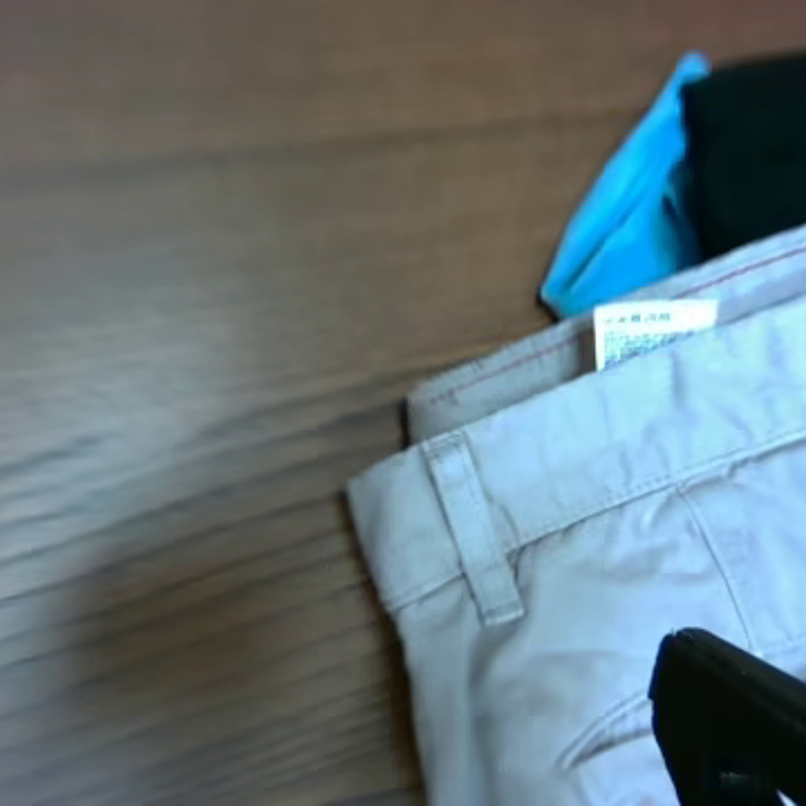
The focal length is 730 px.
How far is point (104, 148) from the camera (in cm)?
23.7
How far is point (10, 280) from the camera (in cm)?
22.5
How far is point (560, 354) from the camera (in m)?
0.226
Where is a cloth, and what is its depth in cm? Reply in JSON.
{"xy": [628, 238], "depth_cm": 26.1}
